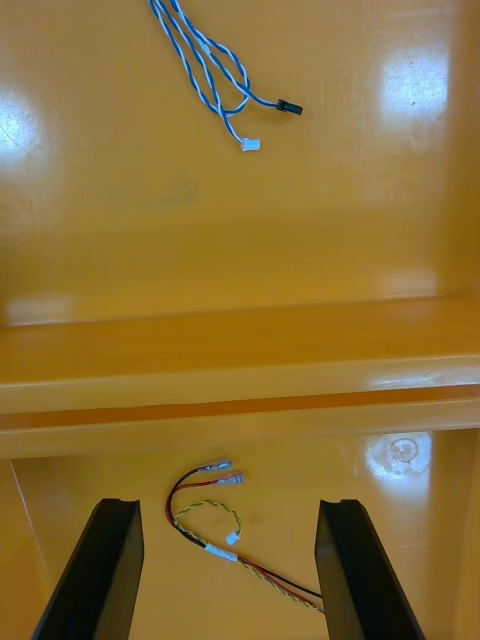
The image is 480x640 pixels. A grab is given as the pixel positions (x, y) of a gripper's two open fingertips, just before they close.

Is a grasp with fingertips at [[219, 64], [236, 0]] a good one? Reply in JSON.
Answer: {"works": false, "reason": "misses"}

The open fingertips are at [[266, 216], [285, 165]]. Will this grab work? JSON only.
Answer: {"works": false, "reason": "misses"}

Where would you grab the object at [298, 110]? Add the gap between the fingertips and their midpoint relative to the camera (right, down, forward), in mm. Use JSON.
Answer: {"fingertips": [[265, 133], [284, 76]], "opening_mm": 26, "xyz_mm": [21, -102, 186]}

